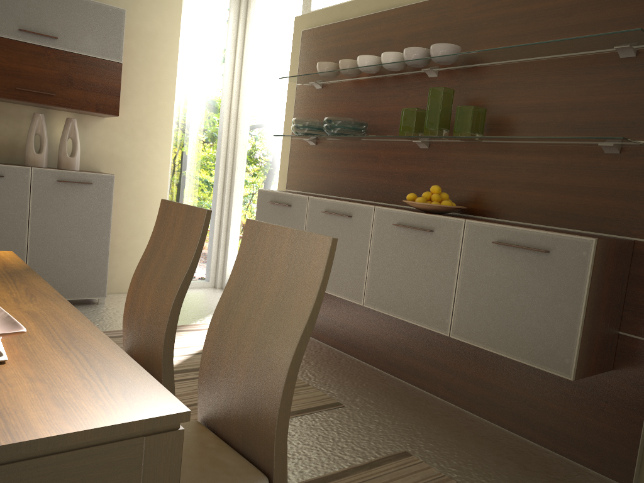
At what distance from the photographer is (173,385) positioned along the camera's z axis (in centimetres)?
171

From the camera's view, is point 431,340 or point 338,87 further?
point 338,87

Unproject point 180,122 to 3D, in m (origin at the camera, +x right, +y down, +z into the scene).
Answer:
(-1.27, -1.07, 5.00)

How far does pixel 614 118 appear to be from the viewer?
2425 millimetres

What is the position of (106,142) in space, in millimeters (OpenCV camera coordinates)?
(-1747, -803, 4522)

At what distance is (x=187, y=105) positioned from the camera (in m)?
5.02

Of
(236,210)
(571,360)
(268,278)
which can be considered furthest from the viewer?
(236,210)

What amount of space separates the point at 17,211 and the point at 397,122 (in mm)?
2682

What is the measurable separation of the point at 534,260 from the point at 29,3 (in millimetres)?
3605

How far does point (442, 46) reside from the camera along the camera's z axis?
291 cm

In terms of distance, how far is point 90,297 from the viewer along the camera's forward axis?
429 cm

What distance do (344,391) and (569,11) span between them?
2219 millimetres

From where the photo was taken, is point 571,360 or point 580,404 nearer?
point 571,360

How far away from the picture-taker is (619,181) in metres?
2.40

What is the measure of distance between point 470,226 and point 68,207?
2970 millimetres

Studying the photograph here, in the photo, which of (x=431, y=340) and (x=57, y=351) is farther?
(x=431, y=340)

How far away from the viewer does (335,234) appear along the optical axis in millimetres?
3351

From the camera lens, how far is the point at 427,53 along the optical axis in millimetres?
3055

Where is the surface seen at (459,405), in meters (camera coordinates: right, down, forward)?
(0.75, 0.89, 3.04)

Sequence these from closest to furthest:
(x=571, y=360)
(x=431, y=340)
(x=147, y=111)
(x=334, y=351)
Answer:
(x=571, y=360) < (x=431, y=340) < (x=334, y=351) < (x=147, y=111)

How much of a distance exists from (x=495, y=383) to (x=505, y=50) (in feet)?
5.38

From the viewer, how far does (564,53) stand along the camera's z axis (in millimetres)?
2543

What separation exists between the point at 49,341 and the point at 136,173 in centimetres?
390
